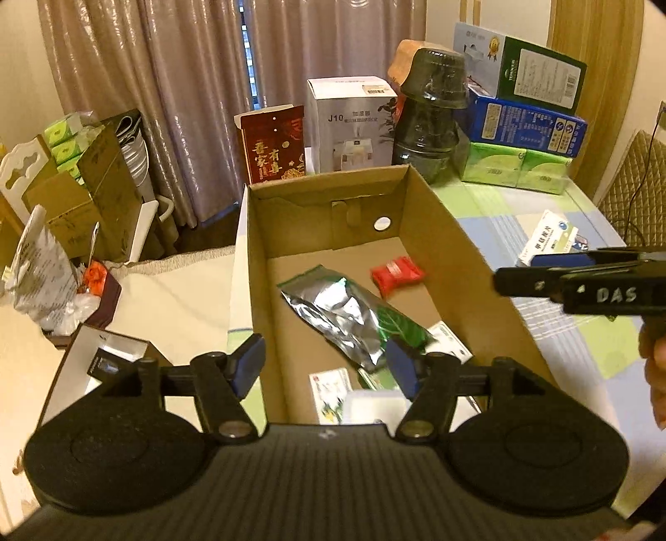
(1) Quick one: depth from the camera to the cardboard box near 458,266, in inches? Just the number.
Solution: 12.3
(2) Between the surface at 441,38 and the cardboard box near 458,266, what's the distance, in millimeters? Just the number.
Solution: 1179
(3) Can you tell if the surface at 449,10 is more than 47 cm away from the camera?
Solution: yes
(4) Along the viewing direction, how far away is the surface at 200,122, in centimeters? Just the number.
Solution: 132.0
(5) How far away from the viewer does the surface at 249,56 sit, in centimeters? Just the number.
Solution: 114.1
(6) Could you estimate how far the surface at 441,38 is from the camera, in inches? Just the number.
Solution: 37.9
